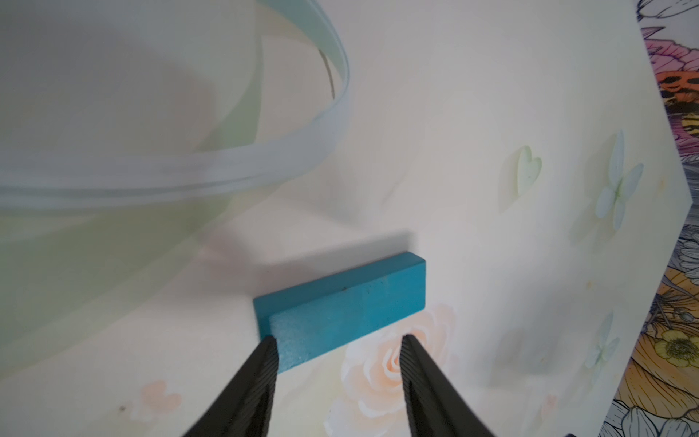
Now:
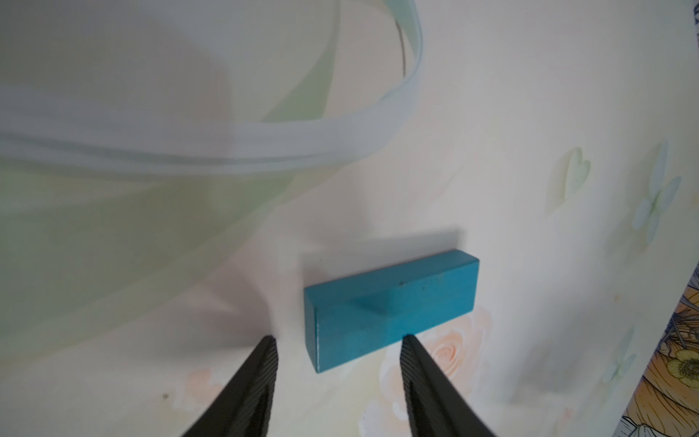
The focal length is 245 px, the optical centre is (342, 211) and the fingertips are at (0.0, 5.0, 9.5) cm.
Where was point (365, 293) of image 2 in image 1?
[311, 300]
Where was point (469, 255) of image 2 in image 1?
[417, 256]
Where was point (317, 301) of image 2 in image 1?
[266, 310]
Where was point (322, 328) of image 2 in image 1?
[274, 334]
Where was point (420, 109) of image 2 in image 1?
[354, 126]
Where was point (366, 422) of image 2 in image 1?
[331, 421]
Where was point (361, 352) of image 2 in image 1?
[312, 354]
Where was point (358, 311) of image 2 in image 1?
[305, 317]
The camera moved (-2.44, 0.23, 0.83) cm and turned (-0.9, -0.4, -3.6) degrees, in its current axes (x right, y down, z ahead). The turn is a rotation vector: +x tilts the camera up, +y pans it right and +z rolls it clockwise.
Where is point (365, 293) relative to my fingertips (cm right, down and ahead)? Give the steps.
Match in image 1: (311, 300)
Lens distortion: small
Corrected for the turn = (311, 300) rotated by (0.9, 0.4, 3.6) degrees = (308, 294)
Disparity in x = 308 - 365 = -57 px
Pixels from centre = 308 - 342 = -34 px
Depth = (focal length × move right - pixels from centre × move ahead) / disparity = (245 × (-2.44) - (-34) × 0.83) / (-57) = (-597.8 - (-28.22)) / (-57) = -569.58 / (-57) = 10.0 cm
Right of the camera ≈ 0.9 cm
Down from the camera ≈ 3.1 cm
Offset = (right, down, depth) - fingertips = (0.9, 3.1, 10.0) - (0.0, 5.0, 9.5) = (0.9, -1.9, 0.5) cm
Between the fingers? maybe
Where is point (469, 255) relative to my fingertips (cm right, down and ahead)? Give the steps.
Match in image 1: (417, 256)
Lens distortion: small
Corrected for the turn = (417, 256) rotated by (0.9, 0.4, 3.6) degrees = (416, 257)
Disparity in x = 416 - 469 = -53 px
Pixels from centre = 416 - 342 = 74 px
Depth = (focal length × move right - pixels from centre × move ahead) / disparity = (245 × (-2.44) - 74 × 0.83) / (-53) = (-597.8 - 61.42) / (-53) = -659.22 / (-53) = 12.4 cm
Right of the camera = (x - centre x) × depth / focal length = (469 - 342) × 12.4 / 245 = 6.4 cm
Down from the camera = (y - centre y) × depth / focal length = (255 - 211) × 12.4 / 245 = 2.2 cm
Offset = (right, down, depth) - fingertips = (6.4, 2.2, 12.4) - (0.0, 5.0, 9.5) = (6.4, -2.8, 2.9) cm
Between the fingers? no
